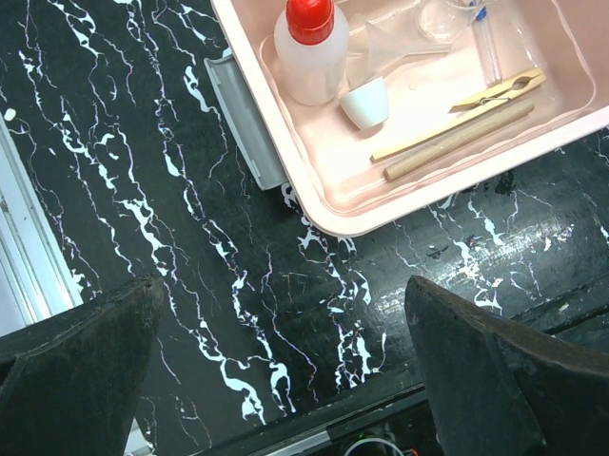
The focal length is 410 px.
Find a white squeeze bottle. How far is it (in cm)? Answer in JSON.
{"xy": [311, 32], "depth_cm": 28.9}
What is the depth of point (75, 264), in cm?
43.6
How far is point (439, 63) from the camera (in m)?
0.405
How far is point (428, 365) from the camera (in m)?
0.126
